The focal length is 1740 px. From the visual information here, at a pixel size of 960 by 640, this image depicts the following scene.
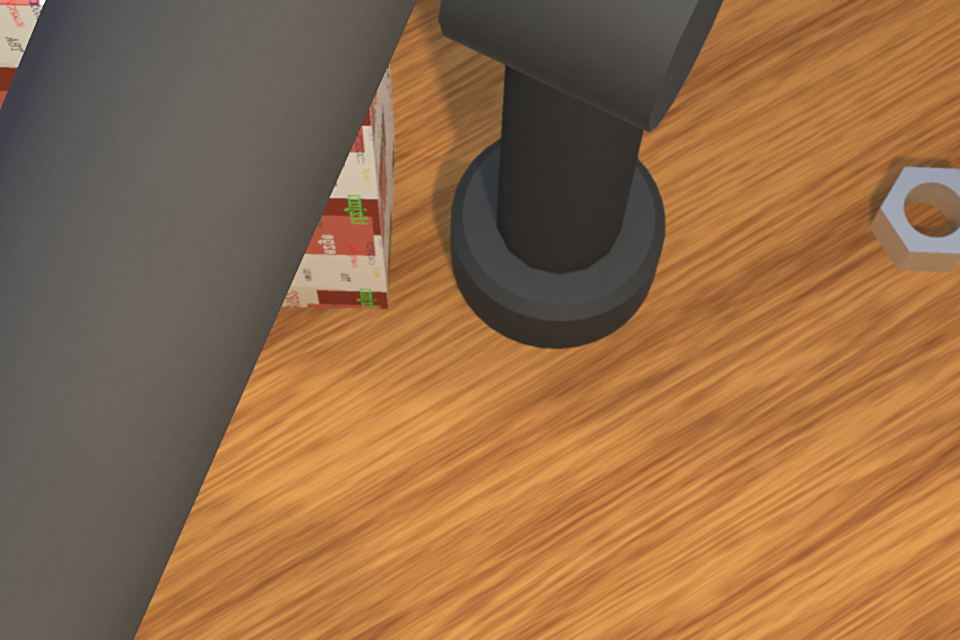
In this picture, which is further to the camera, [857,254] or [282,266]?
[857,254]

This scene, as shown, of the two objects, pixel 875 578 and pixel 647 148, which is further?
pixel 647 148

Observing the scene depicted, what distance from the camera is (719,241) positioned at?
61.4 centimetres

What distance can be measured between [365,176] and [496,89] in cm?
14.3

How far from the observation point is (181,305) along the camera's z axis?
0.676 ft

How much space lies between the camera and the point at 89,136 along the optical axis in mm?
201

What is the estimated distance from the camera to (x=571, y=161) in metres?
0.49

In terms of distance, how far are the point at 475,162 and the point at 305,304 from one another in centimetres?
7.6

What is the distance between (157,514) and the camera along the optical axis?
21.7cm

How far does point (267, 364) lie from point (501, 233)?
0.09 m

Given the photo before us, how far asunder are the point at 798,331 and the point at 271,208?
41.6cm

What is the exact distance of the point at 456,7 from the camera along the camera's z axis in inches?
17.05

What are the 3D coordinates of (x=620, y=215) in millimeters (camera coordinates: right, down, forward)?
(45, -33, 554)

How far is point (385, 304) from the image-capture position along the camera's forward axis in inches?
23.52

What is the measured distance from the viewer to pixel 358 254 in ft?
1.83

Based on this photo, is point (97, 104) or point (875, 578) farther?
point (875, 578)

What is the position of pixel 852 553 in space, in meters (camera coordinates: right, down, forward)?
(0.123, 0.077, 0.575)

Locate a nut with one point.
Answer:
(904, 237)
